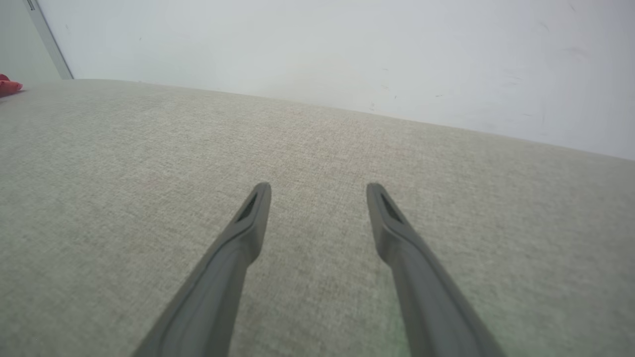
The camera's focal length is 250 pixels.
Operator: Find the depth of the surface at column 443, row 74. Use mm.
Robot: 395 millimeters
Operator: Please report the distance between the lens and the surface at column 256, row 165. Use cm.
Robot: 16.4 centimeters
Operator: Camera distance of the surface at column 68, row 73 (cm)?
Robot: 76.1 centimeters
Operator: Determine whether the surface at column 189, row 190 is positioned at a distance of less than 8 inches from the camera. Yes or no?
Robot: yes
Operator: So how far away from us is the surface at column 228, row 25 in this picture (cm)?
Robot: 48.7 centimeters
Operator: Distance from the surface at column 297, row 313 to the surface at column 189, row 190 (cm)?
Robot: 9.6 centimeters
